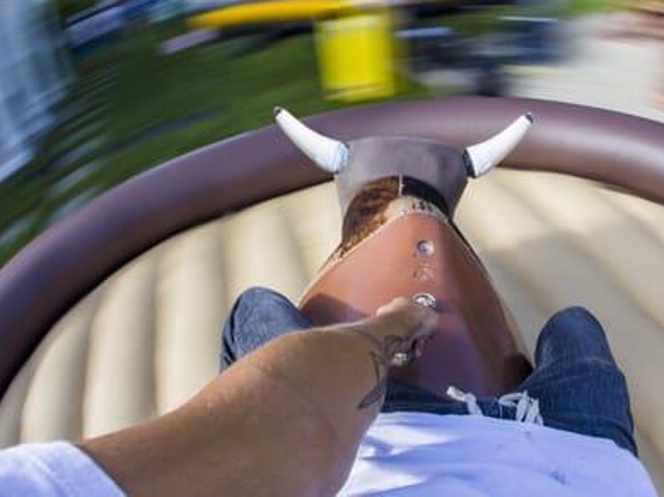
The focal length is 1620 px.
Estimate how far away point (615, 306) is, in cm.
396.2
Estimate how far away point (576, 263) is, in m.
4.116
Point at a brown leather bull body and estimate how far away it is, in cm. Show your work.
Pixel: (424, 270)
Edges: (345, 231), (521, 380)
Size in pixels = sqrt((521 - 345)^2 + (380 - 231)^2) = 231 px
Actual size: about 51.8 cm
Depth = focal length * actual size / size in pixels = 1620 * 51.8 / 231 = 363.3 cm
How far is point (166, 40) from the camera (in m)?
4.777
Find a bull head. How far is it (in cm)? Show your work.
Pixel: (403, 159)
Edges: (284, 132), (506, 156)
Size in pixels = sqrt((506 - 284)^2 + (156 - 132)^2) = 223 px
Actual size: about 53.8 cm
Depth = focal length * actual size / size in pixels = 1620 * 53.8 / 223 = 390.8 cm
